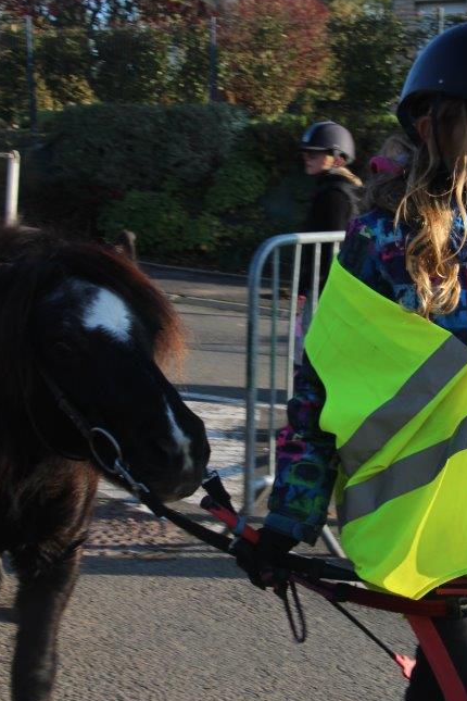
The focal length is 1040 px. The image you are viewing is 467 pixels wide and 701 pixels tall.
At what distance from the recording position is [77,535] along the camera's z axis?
3068 millimetres

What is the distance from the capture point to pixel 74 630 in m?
4.13

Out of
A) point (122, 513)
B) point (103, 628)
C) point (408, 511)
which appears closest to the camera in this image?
point (408, 511)

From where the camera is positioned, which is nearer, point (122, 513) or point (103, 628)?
point (103, 628)

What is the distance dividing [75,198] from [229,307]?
5.35 metres

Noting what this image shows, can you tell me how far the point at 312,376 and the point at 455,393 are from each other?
1.14 ft

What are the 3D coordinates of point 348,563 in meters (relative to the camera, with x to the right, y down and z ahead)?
(0.49, 0.91, 4.48)

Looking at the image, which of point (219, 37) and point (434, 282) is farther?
point (219, 37)

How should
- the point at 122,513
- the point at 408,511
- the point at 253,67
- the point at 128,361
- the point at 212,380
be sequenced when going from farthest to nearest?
the point at 253,67
the point at 212,380
the point at 122,513
the point at 128,361
the point at 408,511

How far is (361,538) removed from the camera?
2.14 metres

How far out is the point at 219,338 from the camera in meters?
10.2

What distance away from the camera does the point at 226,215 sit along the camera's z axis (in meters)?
15.5

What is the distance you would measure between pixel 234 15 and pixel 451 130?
623 inches

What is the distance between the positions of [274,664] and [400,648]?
0.52 meters

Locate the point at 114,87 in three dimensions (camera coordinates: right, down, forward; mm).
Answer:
(-2092, -4624, 18272)

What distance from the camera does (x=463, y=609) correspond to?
2109mm

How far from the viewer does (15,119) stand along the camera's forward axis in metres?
19.7

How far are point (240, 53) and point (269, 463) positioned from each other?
492 inches

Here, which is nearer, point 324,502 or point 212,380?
point 324,502

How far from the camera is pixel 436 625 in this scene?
85.3 inches

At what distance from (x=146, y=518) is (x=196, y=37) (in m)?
13.4

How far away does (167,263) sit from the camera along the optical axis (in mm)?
15647

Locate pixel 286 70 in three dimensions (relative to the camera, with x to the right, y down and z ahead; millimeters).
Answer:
(830, -4428, 16295)
